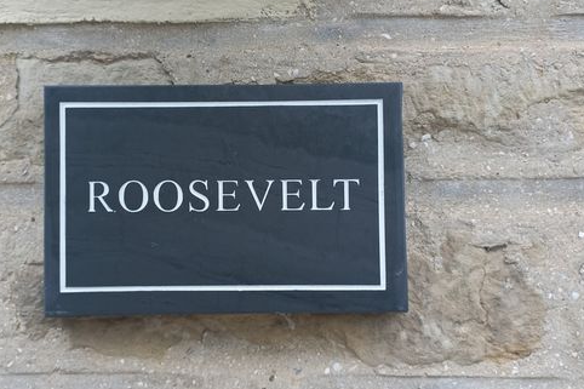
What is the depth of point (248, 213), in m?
0.563
